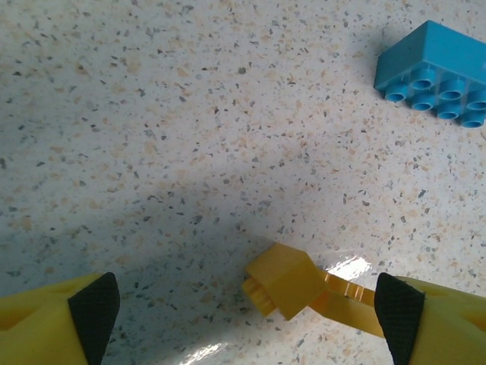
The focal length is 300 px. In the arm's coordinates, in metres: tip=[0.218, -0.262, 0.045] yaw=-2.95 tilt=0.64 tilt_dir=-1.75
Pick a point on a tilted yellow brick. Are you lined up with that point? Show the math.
Tilted yellow brick: pixel (285, 285)
Where the gripper would land if lowered vertically: (226, 271)
Offset right in the image: about 0.014 m
Offset up in the image: about 0.000 m
Image right, in the arm's axes = (cos(yaw), sin(yaw)) = (cos(-2.95), sin(-2.95)) = (-0.982, -0.190)
Image up, in the arm's axes = (-sin(yaw), cos(yaw)) = (0.190, -0.982)
Move = offset right * image right + offset up * image up = 0.014 * (-0.982, -0.190) + 0.000 * (0.190, -0.982) = (-0.014, -0.003) m
Target = tip + move = (0.218, -0.262) + (-0.014, -0.003) = (0.204, -0.265) m
Length of the move = sqrt((-0.014)^2 + (-0.003)^2) = 0.014 m
Lined up (within 0.02 m)? 0.014 < 0.02, so yes
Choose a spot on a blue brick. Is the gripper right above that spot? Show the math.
Blue brick: pixel (437, 72)
Where the gripper would land if lowered vertically: (226, 271)
Offset right in the image: about 0.087 m
Offset up in the image: about 0.085 m
Image right, in the arm's axes = (cos(yaw), sin(yaw)) = (cos(-2.95), sin(-2.95)) = (-0.982, -0.190)
Image up, in the arm's axes = (-sin(yaw), cos(yaw)) = (0.190, -0.982)
Move = offset right * image right + offset up * image up = 0.087 * (-0.982, -0.190) + 0.085 * (0.190, -0.982) = (-0.069, -0.100) m
Target = tip + move = (0.218, -0.262) + (-0.069, -0.100) = (0.149, -0.362) m
Length of the move = sqrt((-0.069)^2 + (-0.100)^2) = 0.121 m
Lined up (within 0.02 m)? 0.121 >= 0.02, so no
